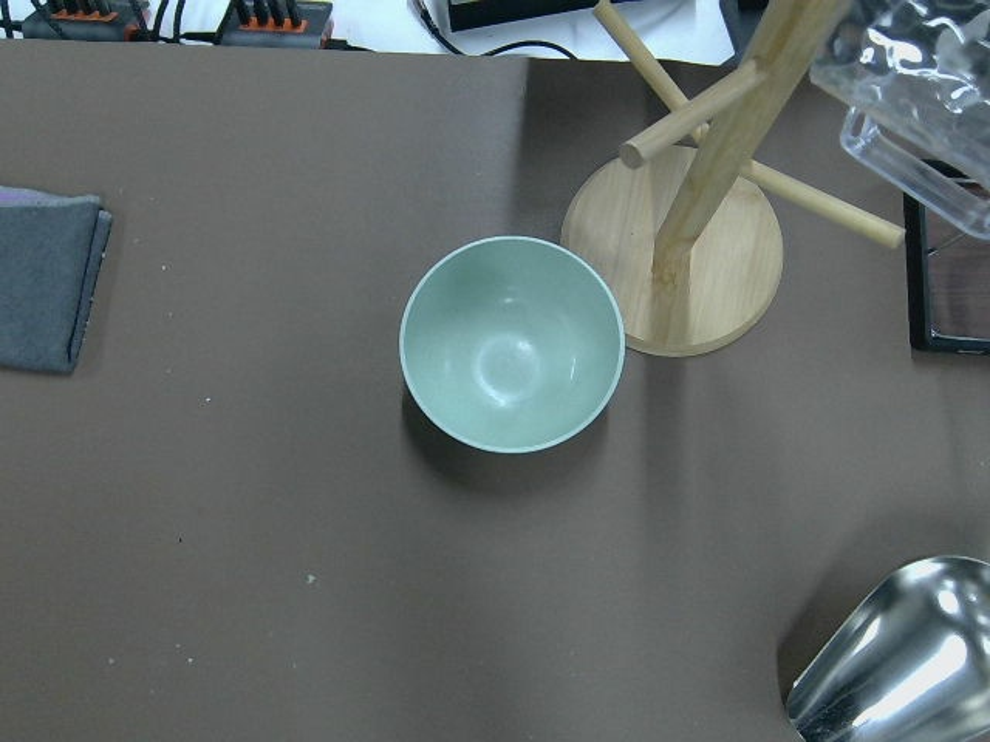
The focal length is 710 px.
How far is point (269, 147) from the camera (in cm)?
51.8
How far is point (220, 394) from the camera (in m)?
0.479
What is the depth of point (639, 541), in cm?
45.1
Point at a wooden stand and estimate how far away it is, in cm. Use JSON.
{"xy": [681, 263], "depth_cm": 47.9}
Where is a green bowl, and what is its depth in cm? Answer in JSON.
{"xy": [514, 342], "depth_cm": 46.9}
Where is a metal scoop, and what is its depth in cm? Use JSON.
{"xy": [896, 657], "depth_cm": 41.4}
